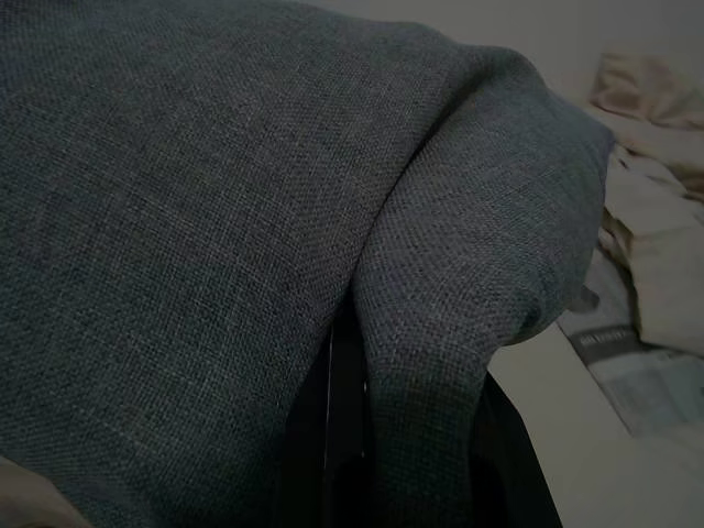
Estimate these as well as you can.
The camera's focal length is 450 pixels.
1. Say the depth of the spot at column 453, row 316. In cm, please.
7.0 cm
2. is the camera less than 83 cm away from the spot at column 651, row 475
yes
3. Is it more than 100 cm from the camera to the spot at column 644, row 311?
no
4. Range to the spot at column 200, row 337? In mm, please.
76 mm
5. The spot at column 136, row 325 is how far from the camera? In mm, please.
74 mm
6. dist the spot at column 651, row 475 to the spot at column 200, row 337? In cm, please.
45.3 cm
